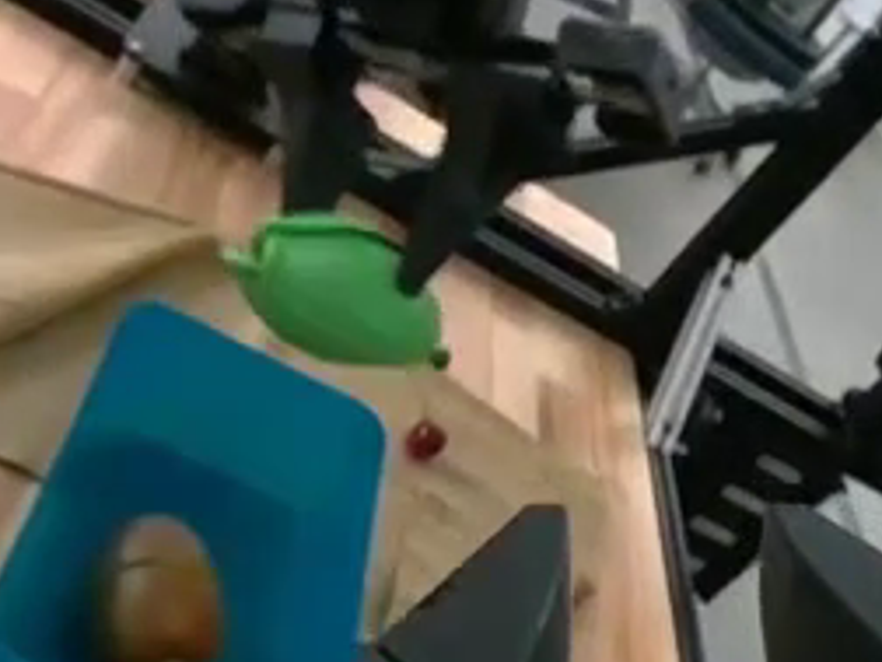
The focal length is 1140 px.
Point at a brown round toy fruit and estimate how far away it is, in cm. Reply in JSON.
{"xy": [166, 597], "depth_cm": 41.0}
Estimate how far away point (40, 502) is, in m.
0.390
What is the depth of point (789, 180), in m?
0.801
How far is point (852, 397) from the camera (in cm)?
101.2
